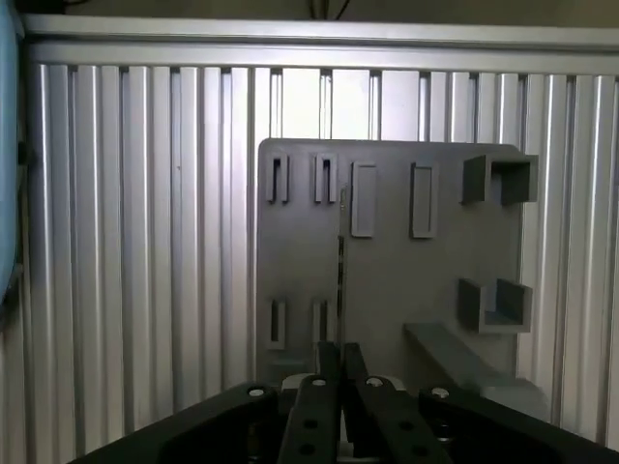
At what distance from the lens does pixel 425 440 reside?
7.8 centimetres

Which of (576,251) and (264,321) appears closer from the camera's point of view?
(264,321)

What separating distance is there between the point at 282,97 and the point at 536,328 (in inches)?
11.10

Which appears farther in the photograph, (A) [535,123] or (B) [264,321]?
(A) [535,123]

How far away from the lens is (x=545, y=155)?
0.309 m

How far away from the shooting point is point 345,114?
0.303 m

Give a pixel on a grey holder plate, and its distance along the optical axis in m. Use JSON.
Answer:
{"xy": [387, 280], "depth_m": 0.300}

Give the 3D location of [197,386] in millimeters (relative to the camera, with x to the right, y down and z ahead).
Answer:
(-90, 122, 307)

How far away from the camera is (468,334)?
305 mm

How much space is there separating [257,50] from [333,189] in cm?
12.6

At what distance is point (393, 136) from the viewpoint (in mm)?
304

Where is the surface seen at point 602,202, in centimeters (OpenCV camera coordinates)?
(24.3, -2.8, 31.2)

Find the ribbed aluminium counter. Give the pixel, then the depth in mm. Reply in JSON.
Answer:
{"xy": [145, 242], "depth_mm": 301}

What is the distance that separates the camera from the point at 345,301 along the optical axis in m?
0.300

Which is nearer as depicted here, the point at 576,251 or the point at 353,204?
the point at 353,204

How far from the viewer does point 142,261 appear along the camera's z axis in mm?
302

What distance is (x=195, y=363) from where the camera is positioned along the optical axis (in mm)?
307

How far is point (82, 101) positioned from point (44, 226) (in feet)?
0.338
